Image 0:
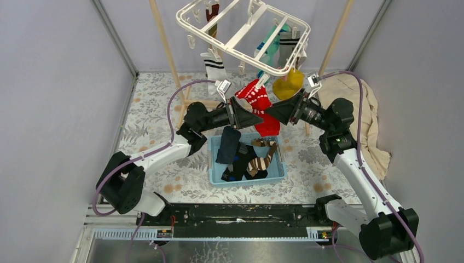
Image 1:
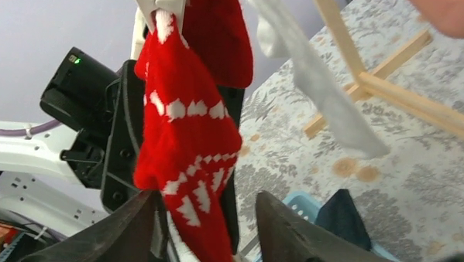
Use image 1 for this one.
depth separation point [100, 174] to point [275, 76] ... 514 mm
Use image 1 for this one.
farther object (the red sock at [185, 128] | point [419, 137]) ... Point [419, 137]
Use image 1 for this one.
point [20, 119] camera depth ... 721 mm
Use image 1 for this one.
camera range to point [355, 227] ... 368 mm
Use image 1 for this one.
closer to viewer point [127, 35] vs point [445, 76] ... Point [445, 76]
